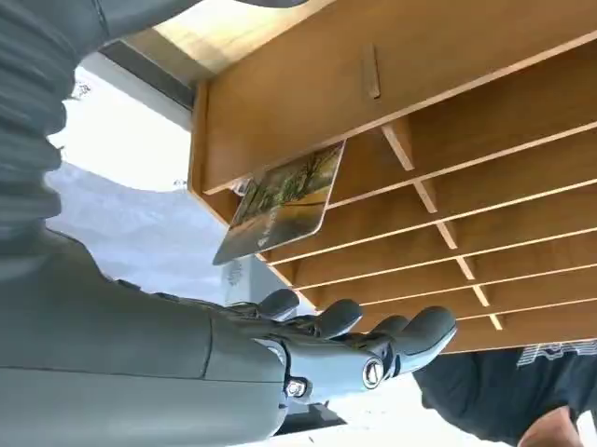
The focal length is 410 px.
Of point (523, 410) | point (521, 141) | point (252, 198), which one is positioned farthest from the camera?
point (523, 410)

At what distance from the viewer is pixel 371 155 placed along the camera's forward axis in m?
0.173

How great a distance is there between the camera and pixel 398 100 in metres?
0.137

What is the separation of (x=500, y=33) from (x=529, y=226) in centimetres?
8.4

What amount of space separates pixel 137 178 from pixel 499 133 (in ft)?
0.684

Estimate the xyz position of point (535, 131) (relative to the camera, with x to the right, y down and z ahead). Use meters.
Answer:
(0.080, -0.031, 0.130)

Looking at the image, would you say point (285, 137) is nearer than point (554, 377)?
Yes

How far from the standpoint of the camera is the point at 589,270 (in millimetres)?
185

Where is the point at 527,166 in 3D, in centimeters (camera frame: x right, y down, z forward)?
(8.9, -2.2, 15.0)

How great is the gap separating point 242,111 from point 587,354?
35.80 inches

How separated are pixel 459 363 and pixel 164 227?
6.687 ft

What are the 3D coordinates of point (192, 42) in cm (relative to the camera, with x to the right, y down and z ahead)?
(-5.1, -8.9, 20.1)

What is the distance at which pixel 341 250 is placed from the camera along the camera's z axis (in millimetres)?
224

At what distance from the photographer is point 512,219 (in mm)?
170

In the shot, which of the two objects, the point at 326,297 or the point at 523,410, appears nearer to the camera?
the point at 326,297

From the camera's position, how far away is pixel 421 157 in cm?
15.5

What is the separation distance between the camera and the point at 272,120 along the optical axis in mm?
179

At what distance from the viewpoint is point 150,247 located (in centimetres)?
276.3

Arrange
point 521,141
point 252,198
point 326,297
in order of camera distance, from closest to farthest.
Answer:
point 521,141, point 252,198, point 326,297

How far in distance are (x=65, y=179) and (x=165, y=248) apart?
3.216ft

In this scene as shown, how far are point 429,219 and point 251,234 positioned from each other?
75mm

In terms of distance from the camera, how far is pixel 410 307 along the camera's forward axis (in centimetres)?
23.5
